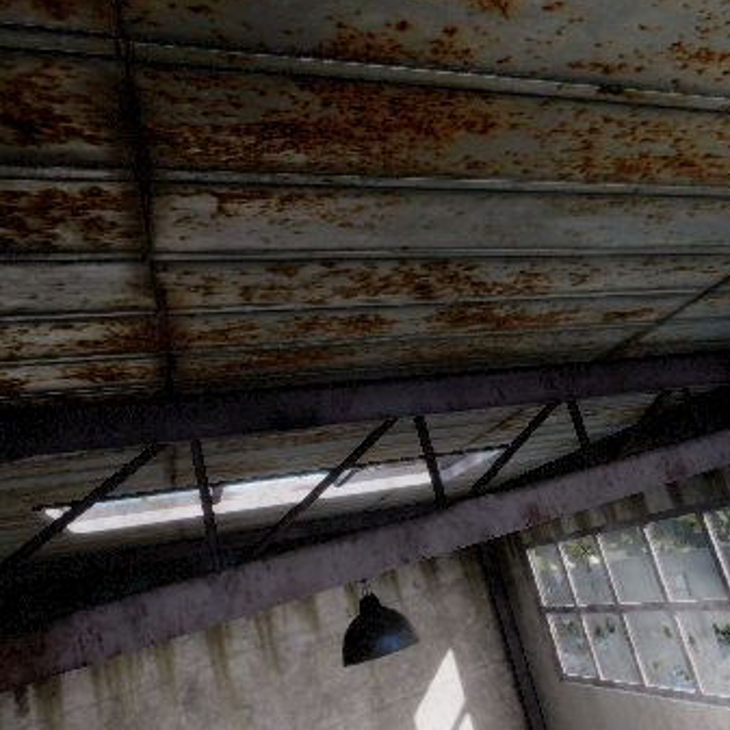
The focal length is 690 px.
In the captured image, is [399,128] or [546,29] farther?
[399,128]

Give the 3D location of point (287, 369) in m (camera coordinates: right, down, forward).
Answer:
(-0.39, 0.01, 3.78)

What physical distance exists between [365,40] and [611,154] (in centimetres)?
97

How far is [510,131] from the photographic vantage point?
6.35ft

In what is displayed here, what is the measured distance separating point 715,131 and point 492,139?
75cm

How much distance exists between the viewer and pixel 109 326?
2922 mm

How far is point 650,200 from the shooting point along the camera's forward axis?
2.44 metres

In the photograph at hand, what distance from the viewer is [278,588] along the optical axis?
3.75 metres

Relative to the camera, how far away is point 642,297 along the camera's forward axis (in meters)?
3.48

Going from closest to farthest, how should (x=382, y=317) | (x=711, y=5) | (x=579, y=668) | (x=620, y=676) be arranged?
(x=711, y=5) → (x=382, y=317) → (x=620, y=676) → (x=579, y=668)

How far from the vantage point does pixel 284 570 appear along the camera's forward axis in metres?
3.79

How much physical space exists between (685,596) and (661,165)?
3564 centimetres

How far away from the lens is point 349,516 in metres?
11.7

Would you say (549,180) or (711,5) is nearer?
(711,5)

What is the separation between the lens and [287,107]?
1749 millimetres

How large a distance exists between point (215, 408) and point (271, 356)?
2.05 feet

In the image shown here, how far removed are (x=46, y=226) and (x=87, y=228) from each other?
0.34ft

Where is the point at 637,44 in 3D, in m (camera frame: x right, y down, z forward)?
(0.69, -0.81, 1.63)

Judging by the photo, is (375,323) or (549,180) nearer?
(549,180)

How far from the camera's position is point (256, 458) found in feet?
19.5

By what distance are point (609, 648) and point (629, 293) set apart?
36189 millimetres

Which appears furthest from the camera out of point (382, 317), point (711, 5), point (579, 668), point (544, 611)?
point (579, 668)

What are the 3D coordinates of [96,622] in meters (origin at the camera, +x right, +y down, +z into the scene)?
(-1.23, 1.20, 3.55)
